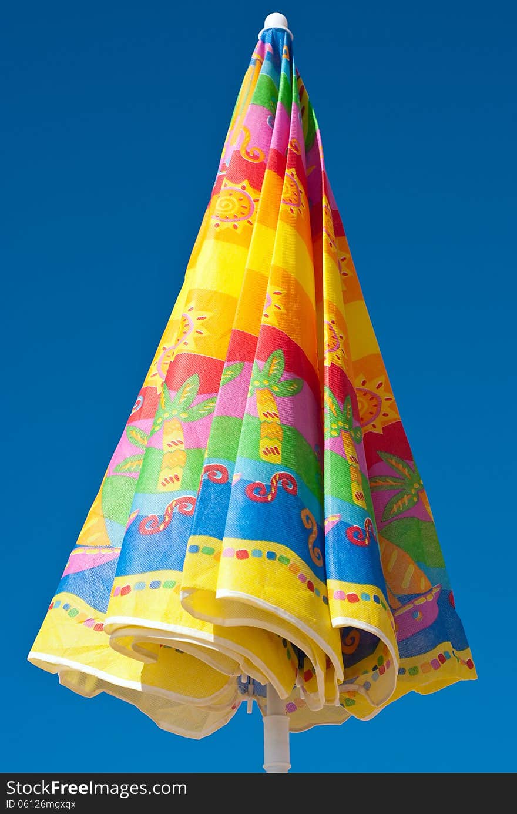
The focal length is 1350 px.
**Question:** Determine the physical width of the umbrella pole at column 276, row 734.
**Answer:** About 3.5 centimetres

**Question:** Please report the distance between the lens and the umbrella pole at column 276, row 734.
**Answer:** About 194.7 centimetres

